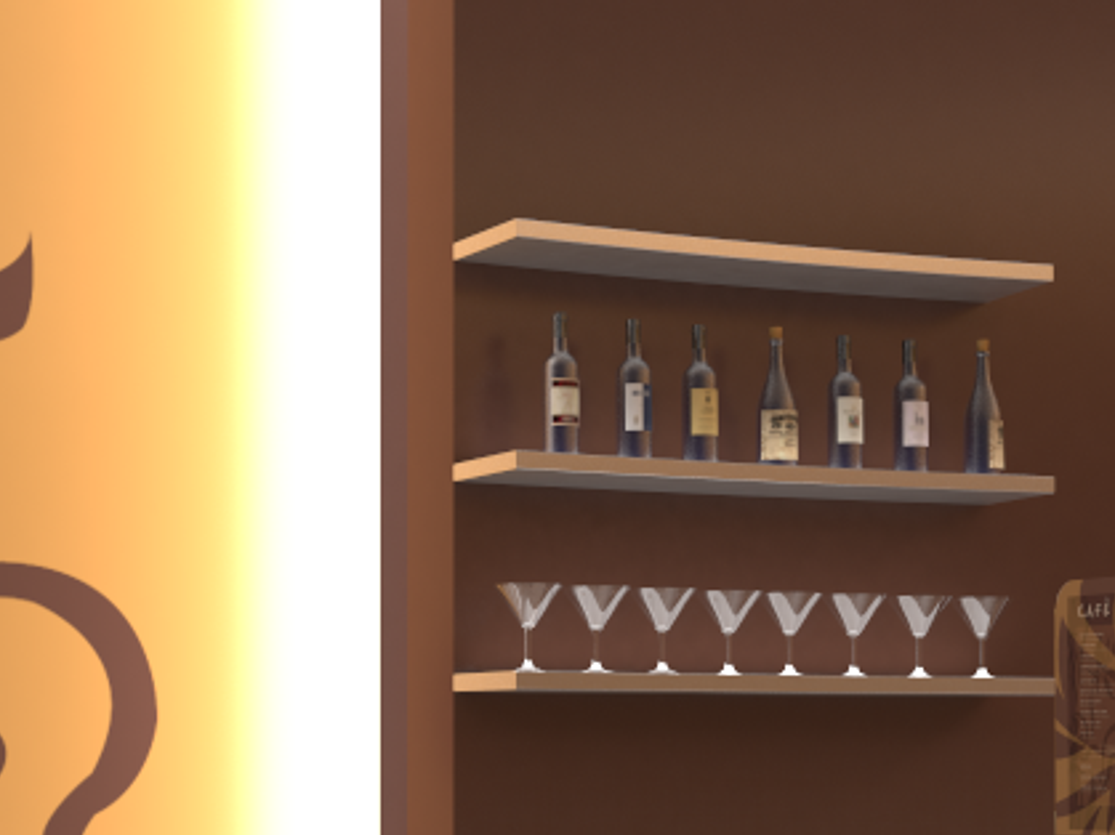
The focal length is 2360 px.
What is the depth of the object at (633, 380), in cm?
475.3
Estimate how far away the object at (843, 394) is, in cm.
493.7
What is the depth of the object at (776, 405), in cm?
489.0
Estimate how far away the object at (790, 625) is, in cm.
488.9
